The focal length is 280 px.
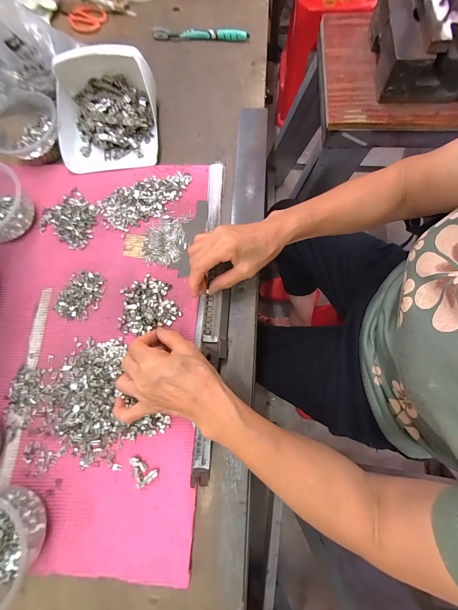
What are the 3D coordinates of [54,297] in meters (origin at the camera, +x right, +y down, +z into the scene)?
(-0.242, -0.014, 0.409)

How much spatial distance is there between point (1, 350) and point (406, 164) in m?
0.59

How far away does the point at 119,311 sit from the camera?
39.3 centimetres

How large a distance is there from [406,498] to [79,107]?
2.268 feet

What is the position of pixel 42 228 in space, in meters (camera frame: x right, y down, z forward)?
(-0.277, -0.118, 0.429)

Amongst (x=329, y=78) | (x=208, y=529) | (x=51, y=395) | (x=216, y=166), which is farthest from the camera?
(x=329, y=78)

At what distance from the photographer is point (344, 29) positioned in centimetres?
51.2

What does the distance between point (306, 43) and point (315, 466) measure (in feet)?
4.46

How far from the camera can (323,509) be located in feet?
0.92

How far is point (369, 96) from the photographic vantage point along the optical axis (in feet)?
1.54

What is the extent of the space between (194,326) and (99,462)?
18.9 cm

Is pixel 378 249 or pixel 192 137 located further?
pixel 378 249

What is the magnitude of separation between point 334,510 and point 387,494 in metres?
0.05

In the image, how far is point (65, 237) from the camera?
0.42 metres

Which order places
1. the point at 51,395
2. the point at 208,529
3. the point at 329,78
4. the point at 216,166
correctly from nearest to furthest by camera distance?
the point at 208,529, the point at 51,395, the point at 216,166, the point at 329,78

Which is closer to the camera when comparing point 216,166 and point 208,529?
point 208,529

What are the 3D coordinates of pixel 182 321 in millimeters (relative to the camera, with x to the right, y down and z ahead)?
(-60, 19, 382)

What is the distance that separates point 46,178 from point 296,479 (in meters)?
0.54

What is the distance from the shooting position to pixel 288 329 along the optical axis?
2.034 ft

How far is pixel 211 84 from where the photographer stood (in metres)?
0.47

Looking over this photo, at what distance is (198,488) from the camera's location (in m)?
0.35

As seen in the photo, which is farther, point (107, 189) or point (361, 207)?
point (107, 189)

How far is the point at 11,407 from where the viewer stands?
1.250 ft
